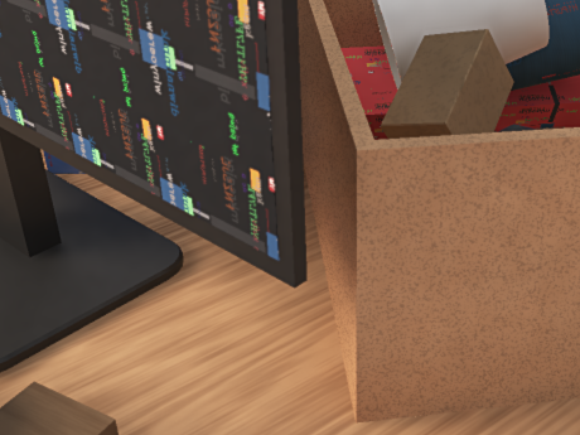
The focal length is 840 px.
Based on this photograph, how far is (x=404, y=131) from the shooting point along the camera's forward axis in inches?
19.07

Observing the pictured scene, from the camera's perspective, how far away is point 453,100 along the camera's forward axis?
0.469 metres

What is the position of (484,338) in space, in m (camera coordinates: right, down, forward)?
(0.104, 0.065, 0.441)

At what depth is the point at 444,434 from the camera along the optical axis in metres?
0.454

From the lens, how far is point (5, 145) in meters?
0.557

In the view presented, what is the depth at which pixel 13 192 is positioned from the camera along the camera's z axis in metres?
0.573

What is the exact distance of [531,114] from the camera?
66.0cm

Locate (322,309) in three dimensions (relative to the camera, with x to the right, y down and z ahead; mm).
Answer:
(21, 61, 553)

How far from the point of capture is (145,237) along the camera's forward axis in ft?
2.023

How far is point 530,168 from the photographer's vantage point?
0.387m

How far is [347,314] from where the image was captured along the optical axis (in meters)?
0.467
